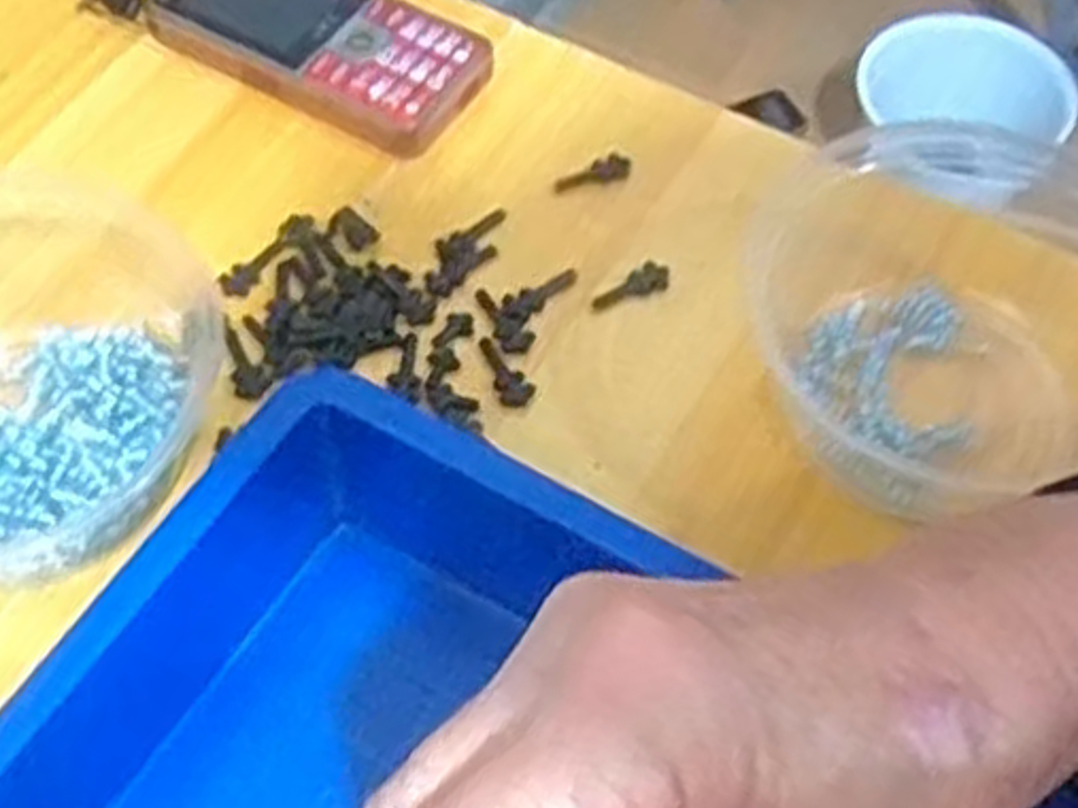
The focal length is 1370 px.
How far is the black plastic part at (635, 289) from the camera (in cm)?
47.6
